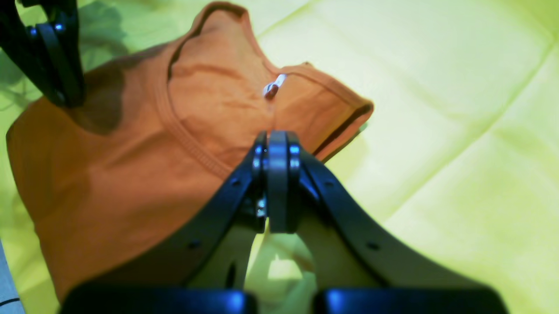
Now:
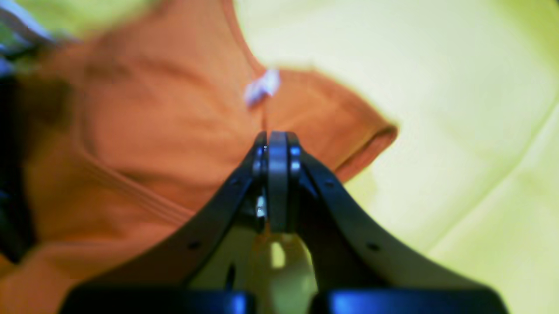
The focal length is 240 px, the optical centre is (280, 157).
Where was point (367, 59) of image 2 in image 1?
[346, 51]
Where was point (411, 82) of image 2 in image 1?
[386, 63]
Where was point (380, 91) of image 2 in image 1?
[358, 74]
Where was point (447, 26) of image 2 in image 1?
[418, 13]
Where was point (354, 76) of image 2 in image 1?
[336, 65]
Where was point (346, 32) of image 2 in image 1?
[328, 32]
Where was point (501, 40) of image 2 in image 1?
[472, 16]
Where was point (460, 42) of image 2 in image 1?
[431, 24]
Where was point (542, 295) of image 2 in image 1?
[518, 222]
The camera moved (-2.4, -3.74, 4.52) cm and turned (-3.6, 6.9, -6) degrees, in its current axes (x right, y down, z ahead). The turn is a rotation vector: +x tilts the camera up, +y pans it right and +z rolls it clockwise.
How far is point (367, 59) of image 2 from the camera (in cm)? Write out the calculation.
Same point in image 1: (346, 51)
Lens distortion: small
Without the rotation = (346, 51) rotated by (3.6, -6.9, 6) degrees = (329, 42)
Disparity in x = 329 - 367 = -38 px
Pixels from centre = 329 - 280 = 49 px
Depth = (focal length * move right - pixels from centre * move ahead) / disparity = (240 * (-2.4) - 49 * 4.52) / (-38) = (-576 - 221.48) / (-38) = -797.48 / (-38) = 21.0 cm
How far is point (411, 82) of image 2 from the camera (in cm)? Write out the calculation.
Same point in image 1: (386, 63)
Lens distortion: small
Without the rotation = (386, 63) rotated by (3.6, -6.9, 6) degrees = (365, 60)
Disparity in x = 365 - 411 = -46 px
Pixels from centre = 365 - 280 = 85 px
Depth = (focal length * move right - pixels from centre * move ahead) / disparity = (240 * (-2.4) - 85 * 4.52) / (-46) = (-576 - 384.2) / (-46) = -960.2 / (-46) = 20.9 cm
